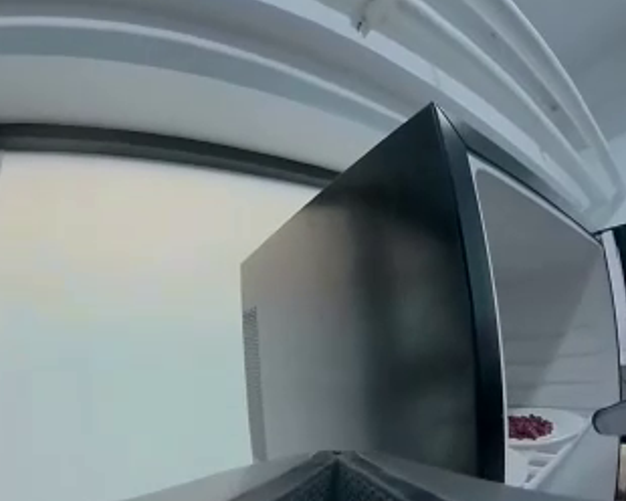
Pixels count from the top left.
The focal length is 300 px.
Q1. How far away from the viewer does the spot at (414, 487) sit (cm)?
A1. About 6.6 cm.

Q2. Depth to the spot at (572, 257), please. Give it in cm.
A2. 34.6 cm from the camera.

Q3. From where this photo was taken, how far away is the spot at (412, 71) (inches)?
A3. The spot at (412, 71) sits about 40.9 in away.

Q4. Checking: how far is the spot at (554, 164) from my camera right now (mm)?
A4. Looks like 1549 mm.

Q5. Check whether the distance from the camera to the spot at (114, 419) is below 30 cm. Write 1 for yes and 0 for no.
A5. 0

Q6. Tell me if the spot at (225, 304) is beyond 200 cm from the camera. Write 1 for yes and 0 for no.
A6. 0

